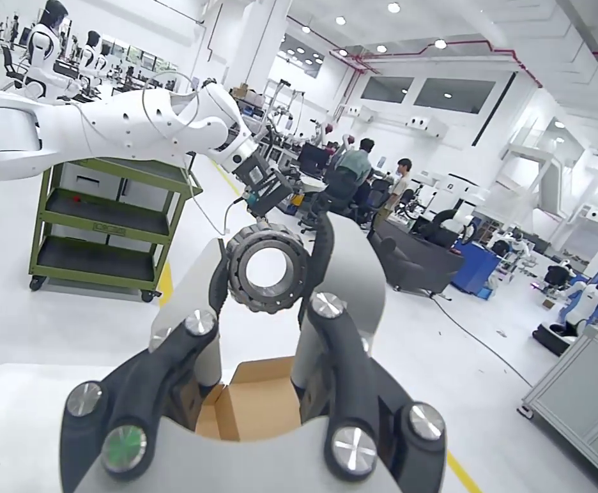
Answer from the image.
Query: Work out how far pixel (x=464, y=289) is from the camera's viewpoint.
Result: 196.5 inches
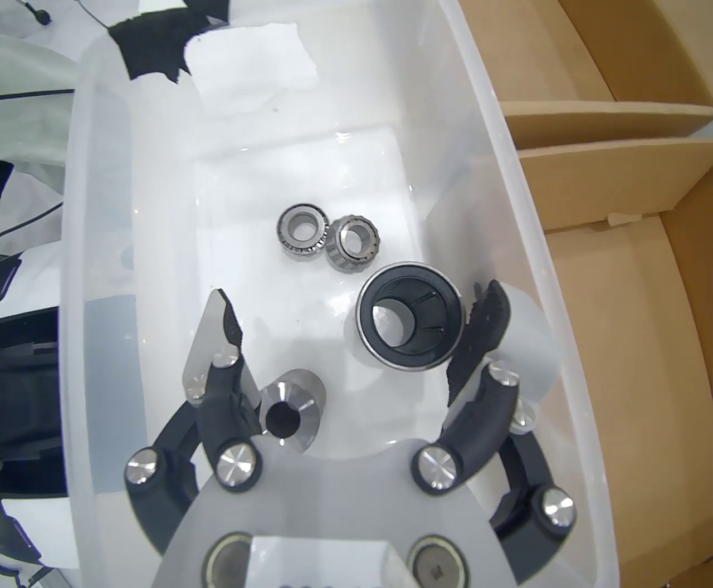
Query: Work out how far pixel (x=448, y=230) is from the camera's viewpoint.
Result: 6.6 inches
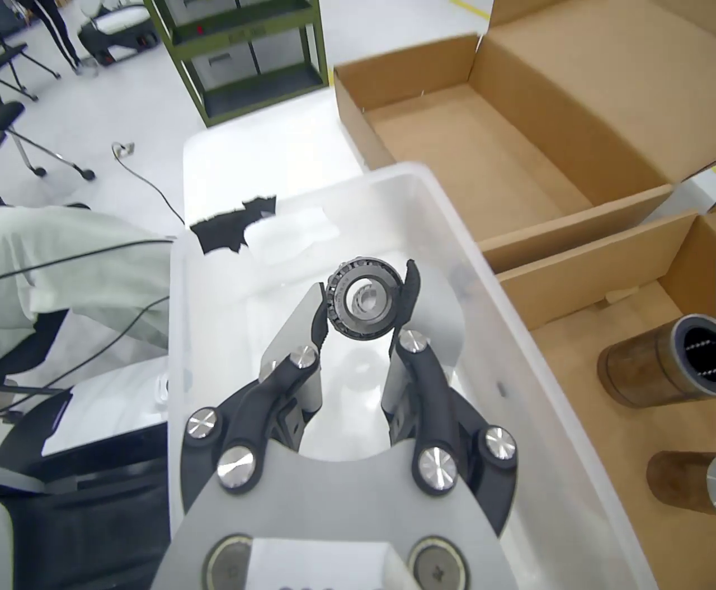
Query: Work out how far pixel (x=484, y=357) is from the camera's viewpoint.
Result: 6.7 inches
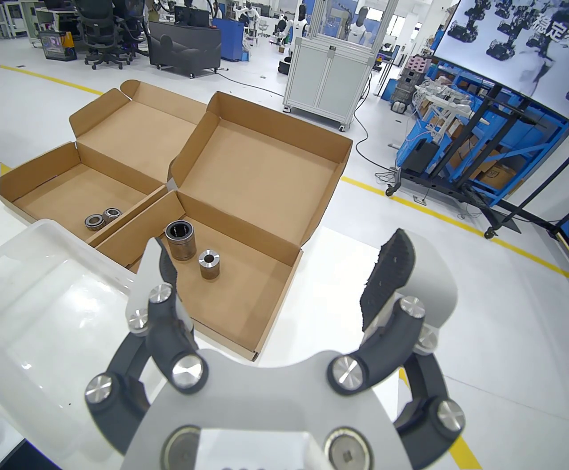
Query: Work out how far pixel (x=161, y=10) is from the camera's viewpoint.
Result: 117.3 inches
